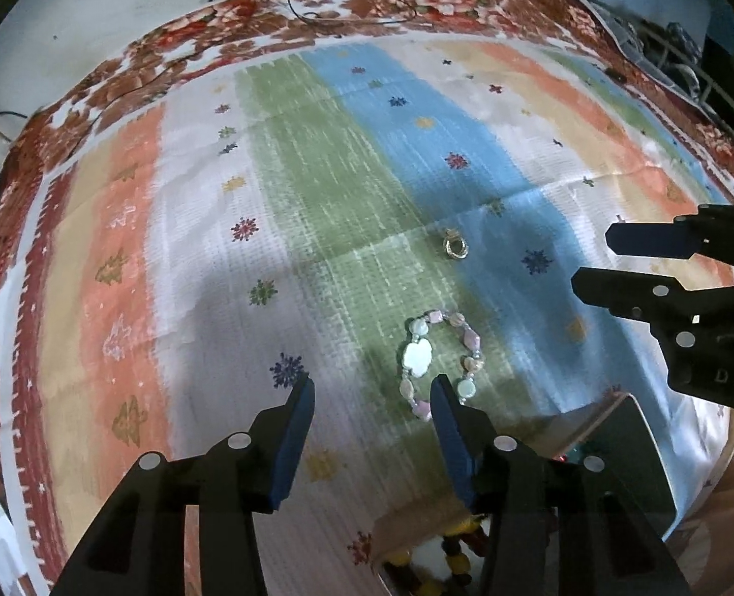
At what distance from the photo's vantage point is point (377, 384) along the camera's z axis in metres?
0.180

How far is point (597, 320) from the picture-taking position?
0.189 meters

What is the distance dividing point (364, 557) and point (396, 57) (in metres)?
0.574

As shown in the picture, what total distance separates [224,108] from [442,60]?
32.8 cm

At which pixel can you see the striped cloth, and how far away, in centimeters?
(315,186), 24.7 centimeters

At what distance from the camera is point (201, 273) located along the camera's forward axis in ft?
0.695

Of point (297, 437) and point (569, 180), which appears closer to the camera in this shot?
point (297, 437)

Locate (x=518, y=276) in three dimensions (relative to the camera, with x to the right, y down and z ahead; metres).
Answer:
(0.110, -0.016, 0.208)

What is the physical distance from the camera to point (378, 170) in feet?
0.832

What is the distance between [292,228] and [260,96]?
0.800ft

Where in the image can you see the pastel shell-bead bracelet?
(440,361)

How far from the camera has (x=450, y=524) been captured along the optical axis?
0.302ft

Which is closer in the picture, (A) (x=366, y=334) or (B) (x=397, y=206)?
(A) (x=366, y=334)

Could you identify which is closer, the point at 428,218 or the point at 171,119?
the point at 428,218

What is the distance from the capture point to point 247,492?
0.062 meters

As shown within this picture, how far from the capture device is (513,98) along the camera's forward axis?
1.039ft

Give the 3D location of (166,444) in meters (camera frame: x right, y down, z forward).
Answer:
(-0.131, 0.094, 0.156)

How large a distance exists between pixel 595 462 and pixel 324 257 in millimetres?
197

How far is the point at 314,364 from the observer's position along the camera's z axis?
18.5 centimetres
